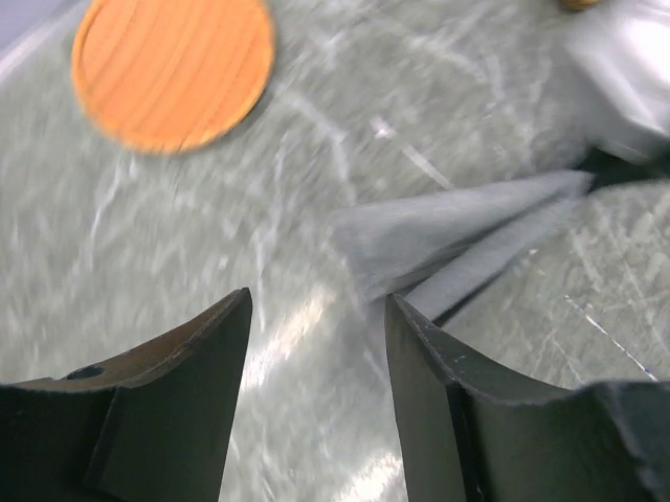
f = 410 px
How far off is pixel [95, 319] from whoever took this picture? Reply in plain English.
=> I'd estimate 348 millimeters.
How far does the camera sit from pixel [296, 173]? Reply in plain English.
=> Looks like 353 millimeters.
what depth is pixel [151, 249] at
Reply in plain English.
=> The camera is 353 millimeters from pixel [151, 249].
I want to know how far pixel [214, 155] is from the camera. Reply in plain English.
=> 360 millimeters or so.
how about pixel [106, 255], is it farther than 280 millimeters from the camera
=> Yes.
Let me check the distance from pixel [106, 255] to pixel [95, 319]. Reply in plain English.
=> About 55 millimeters, straight-line.
